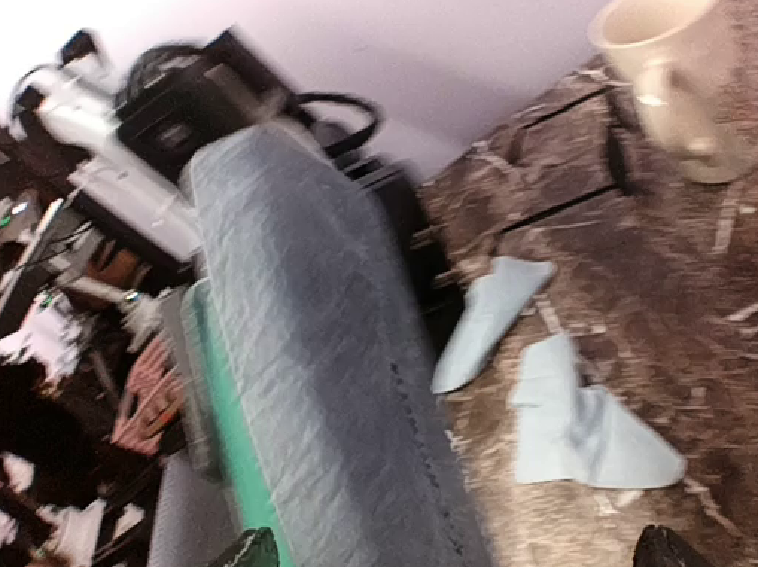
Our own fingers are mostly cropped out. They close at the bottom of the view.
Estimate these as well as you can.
Along the viewing direction, how far away is the light blue cloth near (580,435), in centimetres? A rough figure will do.
Around 31 cm.

Before grasping the light blue cloth near (580,435), does the gripper need to go left? Reply YES or NO.
NO.

